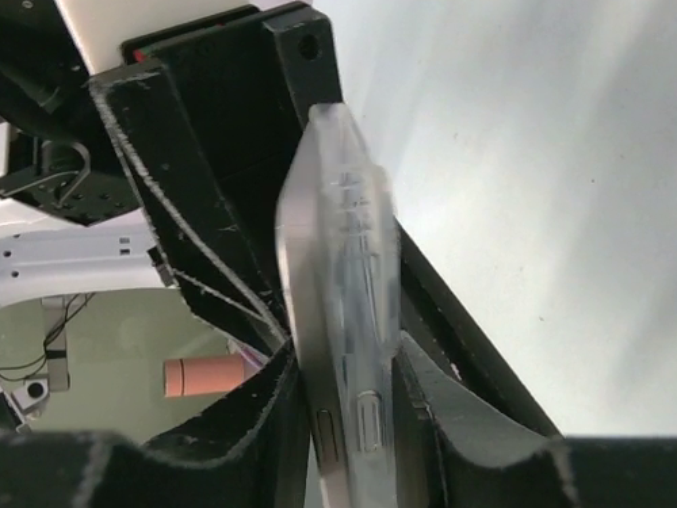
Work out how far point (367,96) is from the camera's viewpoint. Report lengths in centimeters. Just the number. 52.5
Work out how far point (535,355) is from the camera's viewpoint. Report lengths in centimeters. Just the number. 31.9
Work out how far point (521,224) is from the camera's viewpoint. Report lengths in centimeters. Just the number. 33.0
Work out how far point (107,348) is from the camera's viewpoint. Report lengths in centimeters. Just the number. 135.7
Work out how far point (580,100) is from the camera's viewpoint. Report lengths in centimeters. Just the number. 29.0
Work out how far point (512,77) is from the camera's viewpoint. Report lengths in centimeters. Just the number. 33.9
